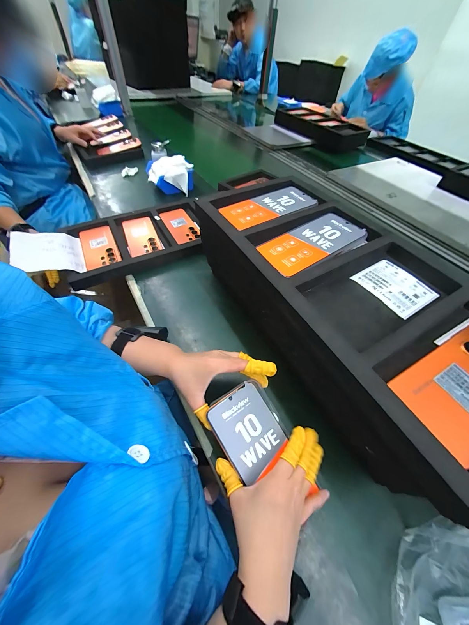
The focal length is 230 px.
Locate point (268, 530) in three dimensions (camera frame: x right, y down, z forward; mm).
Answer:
(33, 212, 225)

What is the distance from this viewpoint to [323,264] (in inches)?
12.09

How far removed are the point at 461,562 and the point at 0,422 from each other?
48.8 cm

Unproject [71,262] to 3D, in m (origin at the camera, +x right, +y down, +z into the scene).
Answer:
(-0.367, -0.114, 0.517)

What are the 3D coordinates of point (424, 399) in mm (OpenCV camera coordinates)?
(174, 79, 212)

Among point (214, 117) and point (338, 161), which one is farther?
point (214, 117)

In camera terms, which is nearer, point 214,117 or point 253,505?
point 253,505

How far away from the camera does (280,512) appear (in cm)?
23.5

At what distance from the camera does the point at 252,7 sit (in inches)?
60.45

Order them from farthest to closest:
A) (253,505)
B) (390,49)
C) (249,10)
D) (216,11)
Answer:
(216,11) > (249,10) > (390,49) > (253,505)

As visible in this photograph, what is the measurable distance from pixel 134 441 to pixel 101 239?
538 mm

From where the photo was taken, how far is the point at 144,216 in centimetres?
64.7

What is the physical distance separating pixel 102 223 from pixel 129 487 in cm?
63.5

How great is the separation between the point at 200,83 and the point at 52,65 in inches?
48.30

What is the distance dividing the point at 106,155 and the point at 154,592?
1.135 m

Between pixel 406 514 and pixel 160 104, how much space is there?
2037 mm

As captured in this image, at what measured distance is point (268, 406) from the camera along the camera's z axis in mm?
311

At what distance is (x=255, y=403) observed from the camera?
307 mm

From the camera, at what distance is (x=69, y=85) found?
138.3 cm

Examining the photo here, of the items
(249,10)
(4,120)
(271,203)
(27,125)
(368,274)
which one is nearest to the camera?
(368,274)

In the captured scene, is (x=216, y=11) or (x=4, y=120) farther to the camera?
(x=216, y=11)

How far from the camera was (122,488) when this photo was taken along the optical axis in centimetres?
18.9

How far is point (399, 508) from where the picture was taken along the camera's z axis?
29.9 centimetres
